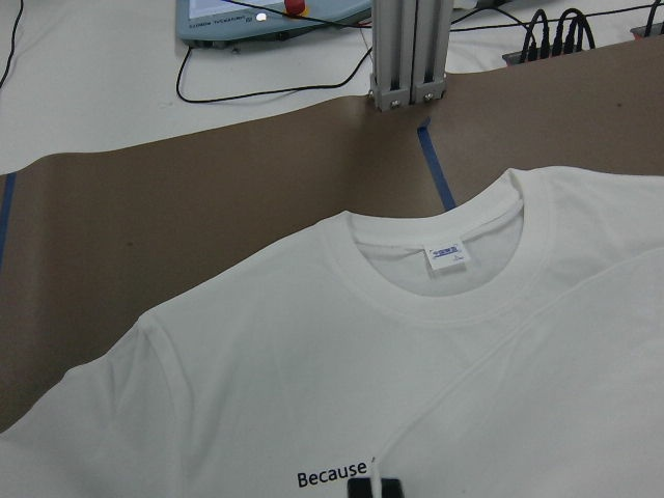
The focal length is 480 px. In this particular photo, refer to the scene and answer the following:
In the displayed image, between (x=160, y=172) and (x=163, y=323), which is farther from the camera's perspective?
(x=160, y=172)

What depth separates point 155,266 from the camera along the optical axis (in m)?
0.41

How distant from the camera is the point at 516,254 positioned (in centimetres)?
37.9

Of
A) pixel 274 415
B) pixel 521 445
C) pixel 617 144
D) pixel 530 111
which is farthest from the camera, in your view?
pixel 530 111

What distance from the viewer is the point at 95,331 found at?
380 mm

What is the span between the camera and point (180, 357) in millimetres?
361

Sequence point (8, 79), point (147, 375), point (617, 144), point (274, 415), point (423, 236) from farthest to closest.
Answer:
point (8, 79) > point (617, 144) > point (423, 236) > point (147, 375) > point (274, 415)

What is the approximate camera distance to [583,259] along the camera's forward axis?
37.1 centimetres

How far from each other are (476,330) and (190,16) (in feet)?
2.02

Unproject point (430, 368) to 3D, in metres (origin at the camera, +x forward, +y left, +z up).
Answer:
(0.341, -0.069, -0.086)

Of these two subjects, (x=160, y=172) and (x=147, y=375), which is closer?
(x=147, y=375)

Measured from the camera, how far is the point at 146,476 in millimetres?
322

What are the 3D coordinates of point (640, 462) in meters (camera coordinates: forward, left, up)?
(0.293, -0.189, -0.132)

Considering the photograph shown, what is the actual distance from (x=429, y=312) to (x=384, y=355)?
48 mm

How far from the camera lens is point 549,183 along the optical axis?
16.04 inches

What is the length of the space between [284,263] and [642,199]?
29.9 cm

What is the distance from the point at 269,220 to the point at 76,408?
8.06 inches

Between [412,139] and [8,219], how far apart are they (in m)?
0.38

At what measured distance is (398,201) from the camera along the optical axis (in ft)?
1.36

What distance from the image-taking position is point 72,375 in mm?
363

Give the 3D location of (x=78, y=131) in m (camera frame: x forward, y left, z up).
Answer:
(0.646, 0.344, 0.157)

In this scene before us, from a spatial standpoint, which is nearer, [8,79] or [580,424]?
[580,424]

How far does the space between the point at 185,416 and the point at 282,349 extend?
0.08 m
